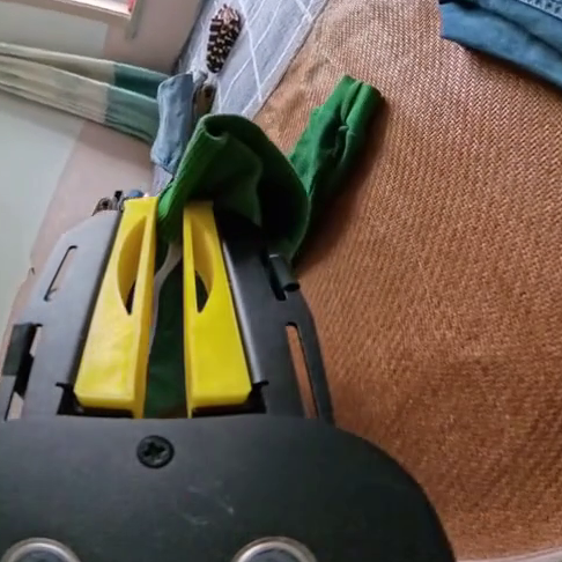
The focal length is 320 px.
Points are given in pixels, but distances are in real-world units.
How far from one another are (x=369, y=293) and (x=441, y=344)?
3.95 inches

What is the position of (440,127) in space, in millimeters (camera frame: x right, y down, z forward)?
(162, -134, 280)

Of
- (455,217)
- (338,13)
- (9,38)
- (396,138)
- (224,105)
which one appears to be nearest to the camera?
(455,217)

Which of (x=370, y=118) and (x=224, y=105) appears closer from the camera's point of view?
(x=370, y=118)

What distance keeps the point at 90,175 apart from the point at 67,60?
88.1cm

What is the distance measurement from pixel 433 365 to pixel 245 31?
1.045m

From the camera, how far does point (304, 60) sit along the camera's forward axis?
0.505m

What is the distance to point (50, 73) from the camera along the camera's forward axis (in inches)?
60.56

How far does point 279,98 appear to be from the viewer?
57.9cm

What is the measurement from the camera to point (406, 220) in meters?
0.315

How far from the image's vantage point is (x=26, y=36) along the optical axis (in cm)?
136.1

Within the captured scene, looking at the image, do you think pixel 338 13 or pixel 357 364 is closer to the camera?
pixel 357 364

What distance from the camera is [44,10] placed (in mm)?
1258

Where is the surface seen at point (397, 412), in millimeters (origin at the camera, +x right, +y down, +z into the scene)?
(108, 118, 285)

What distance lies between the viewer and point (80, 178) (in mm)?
1856

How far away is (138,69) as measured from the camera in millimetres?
1785

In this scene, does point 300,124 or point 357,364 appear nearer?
point 357,364

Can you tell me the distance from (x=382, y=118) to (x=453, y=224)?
16.2 cm

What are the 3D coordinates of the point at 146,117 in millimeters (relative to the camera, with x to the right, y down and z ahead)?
(-970, -1211, 2048)

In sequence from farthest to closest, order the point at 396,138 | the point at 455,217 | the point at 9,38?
the point at 9,38
the point at 396,138
the point at 455,217

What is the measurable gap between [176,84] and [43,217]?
1368 mm

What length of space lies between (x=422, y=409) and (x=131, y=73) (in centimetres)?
244.6

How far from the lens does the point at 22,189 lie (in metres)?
1.571
